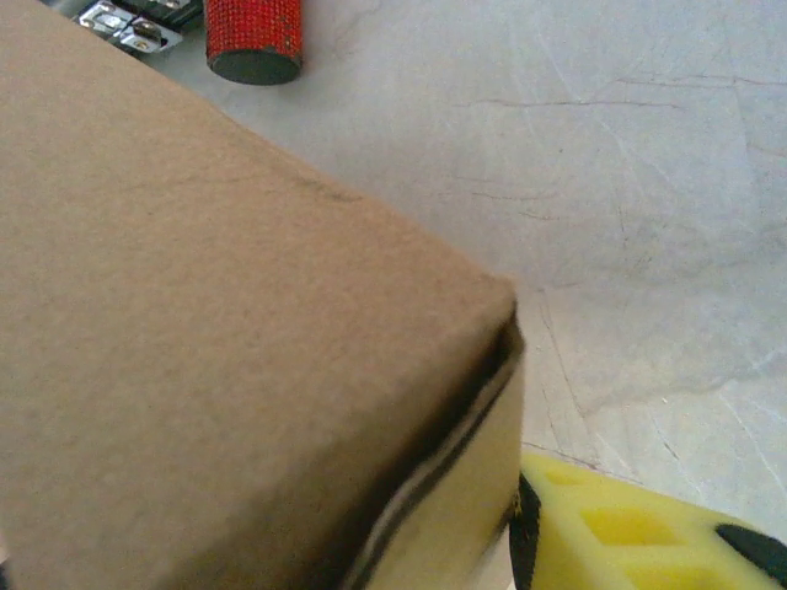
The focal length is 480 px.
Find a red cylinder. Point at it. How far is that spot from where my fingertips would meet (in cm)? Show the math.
Where the fingertips would meet: at (395, 478), depth ≈ 9.3 cm
Red cylinder: at (255, 36), depth ≈ 18.9 cm
Forward = object depth - fingertip depth = 18.9 - 9.3 = 9.6 cm
Right of the fingertips ≈ -5.4 cm
Down from the fingertips ≈ -13.8 cm
Distance = sqrt(forward^2 + right^2 + down^2) = sqrt(9.6^2 + (-5.4)^2 + (-13.8)^2) = 17.7 cm
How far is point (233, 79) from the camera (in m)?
0.216
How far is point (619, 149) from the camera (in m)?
0.145
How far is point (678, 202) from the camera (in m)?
0.137
